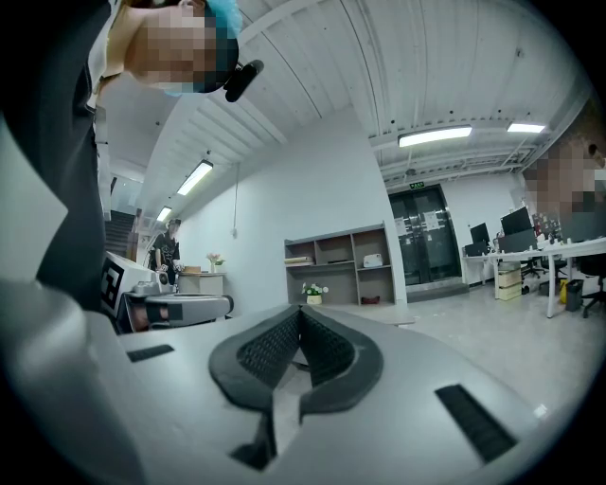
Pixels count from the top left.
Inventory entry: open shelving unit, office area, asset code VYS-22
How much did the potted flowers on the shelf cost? Can't tell from the photo
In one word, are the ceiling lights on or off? On
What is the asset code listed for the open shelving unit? VYS-22
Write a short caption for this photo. Fisheye gripper view of an office
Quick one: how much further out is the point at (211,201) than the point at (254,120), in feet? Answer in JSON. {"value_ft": 3.4}
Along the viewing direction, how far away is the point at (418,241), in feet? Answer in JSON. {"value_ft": 10.0}
